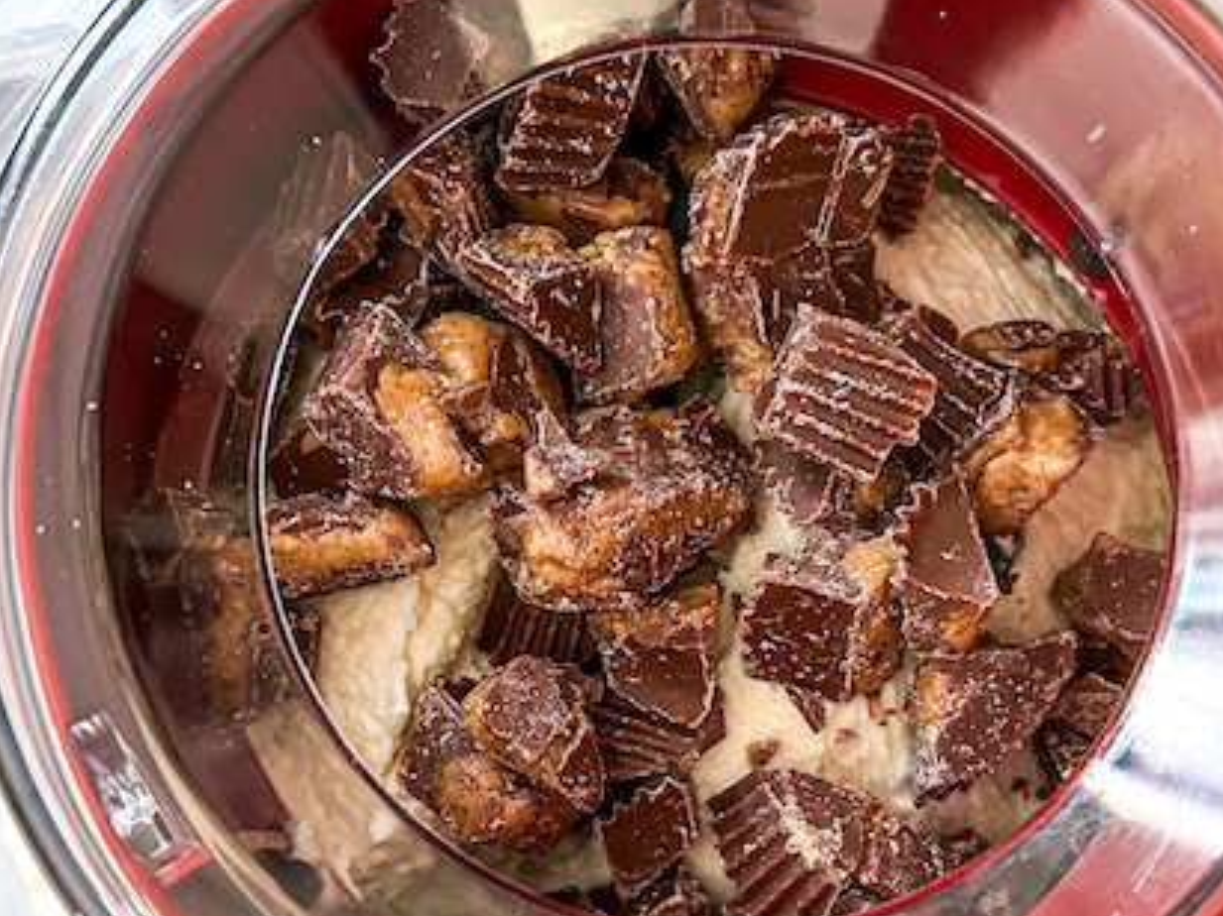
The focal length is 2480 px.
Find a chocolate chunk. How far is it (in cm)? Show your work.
Pixel: (623, 507)
Edges: (504, 563), (739, 447)
Apparent size = √((739 - 504)² + (563 - 447)²) = 262 px
Actual size ≈ 2.6 cm
Distance from the camera = focal length · actual size / apparent size = 2480 · 2.6 / 262 = 24.6 cm
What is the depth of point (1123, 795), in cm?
24.8
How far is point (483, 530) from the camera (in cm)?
26.2
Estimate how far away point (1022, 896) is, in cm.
24.5
